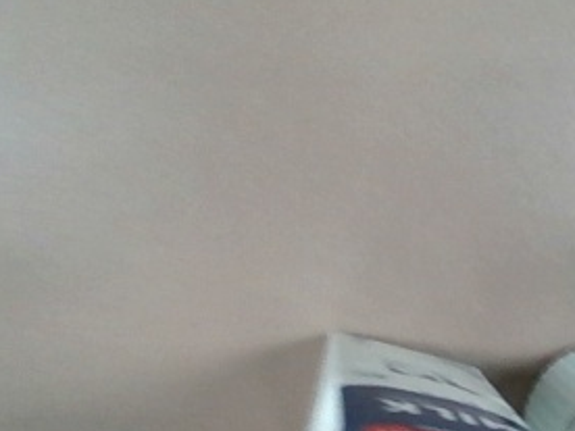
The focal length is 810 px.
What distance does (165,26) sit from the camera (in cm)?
38.0

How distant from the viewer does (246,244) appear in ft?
1.255

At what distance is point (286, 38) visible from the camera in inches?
14.88

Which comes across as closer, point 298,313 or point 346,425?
point 346,425

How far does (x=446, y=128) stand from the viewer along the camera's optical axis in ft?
1.233

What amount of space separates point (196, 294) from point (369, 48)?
0.455 feet

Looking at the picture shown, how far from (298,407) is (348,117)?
13.9 cm

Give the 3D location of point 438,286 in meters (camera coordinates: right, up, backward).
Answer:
(0.072, -0.034, -0.379)

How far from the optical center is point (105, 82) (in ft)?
1.256

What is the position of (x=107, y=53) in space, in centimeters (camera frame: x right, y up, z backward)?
(-8.0, 7.2, -38.2)

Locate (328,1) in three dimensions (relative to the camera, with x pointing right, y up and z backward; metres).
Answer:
(0.019, 0.095, -0.377)

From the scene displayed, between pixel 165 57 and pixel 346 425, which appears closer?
pixel 346 425

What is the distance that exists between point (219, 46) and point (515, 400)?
21.7cm

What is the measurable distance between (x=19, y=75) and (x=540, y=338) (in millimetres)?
270

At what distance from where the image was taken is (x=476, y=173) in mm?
376

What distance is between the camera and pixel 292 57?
14.89 inches

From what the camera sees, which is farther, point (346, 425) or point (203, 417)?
point (203, 417)

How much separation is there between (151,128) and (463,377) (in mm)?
180

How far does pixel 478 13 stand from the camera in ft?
1.225

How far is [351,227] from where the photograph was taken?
1.247 ft

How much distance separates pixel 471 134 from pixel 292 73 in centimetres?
8.7
